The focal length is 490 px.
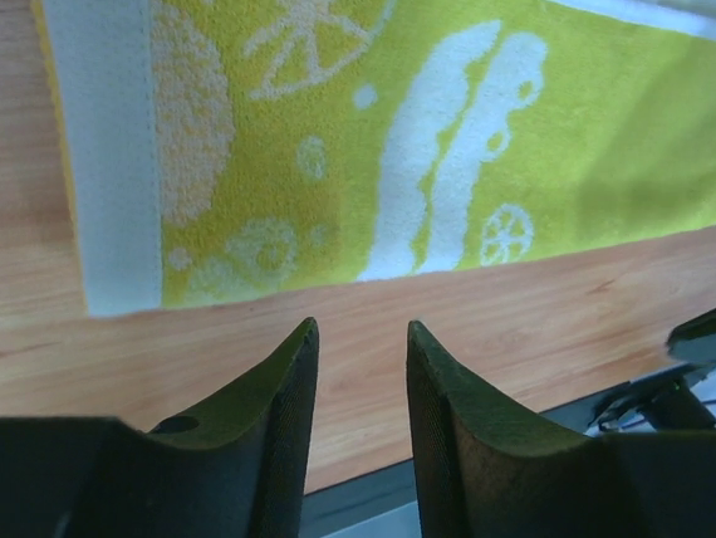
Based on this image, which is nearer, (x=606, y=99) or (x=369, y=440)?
(x=606, y=99)

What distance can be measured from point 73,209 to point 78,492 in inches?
4.79

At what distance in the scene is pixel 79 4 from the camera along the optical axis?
103mm

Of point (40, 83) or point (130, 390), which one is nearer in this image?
point (40, 83)

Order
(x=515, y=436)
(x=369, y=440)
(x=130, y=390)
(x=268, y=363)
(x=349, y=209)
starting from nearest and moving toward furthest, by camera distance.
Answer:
(x=515, y=436), (x=268, y=363), (x=349, y=209), (x=130, y=390), (x=369, y=440)

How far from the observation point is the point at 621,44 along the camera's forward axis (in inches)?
6.95

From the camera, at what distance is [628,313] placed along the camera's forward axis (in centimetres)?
39.2

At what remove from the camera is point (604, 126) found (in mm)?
202

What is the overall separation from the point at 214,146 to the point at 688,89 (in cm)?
20.2

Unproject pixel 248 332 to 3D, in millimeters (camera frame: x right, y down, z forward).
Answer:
(-49, 28, 220)

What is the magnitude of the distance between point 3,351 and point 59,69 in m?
0.115

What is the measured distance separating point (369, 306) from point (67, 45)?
0.167m

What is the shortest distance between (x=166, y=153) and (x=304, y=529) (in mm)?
427

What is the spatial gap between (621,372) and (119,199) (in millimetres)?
527

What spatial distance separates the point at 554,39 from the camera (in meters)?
0.164

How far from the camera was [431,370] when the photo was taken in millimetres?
103

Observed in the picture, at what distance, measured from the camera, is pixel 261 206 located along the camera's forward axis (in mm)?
151

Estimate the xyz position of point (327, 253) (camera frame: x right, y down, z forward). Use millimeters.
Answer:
(-11, -5, 169)

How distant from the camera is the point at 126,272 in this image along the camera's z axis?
14.1cm

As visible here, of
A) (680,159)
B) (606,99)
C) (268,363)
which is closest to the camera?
(268,363)

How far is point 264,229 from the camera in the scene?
0.155 metres

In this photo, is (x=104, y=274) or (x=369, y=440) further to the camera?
(x=369, y=440)

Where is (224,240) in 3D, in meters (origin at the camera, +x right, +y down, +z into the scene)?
(-0.040, -0.008, 0.147)
